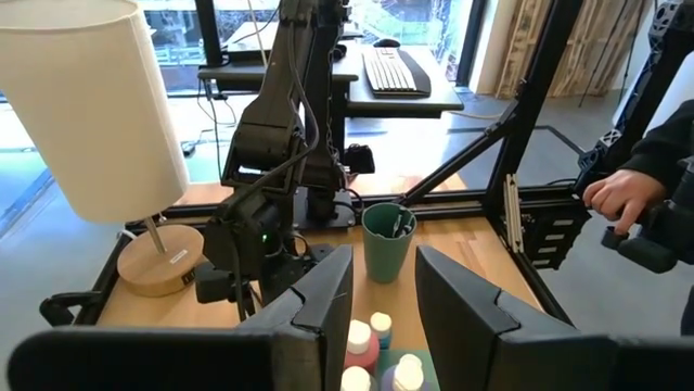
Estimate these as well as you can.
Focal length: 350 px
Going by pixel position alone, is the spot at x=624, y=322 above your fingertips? No.
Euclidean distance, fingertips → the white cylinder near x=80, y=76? 396 mm.
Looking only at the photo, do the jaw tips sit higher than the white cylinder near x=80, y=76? No.
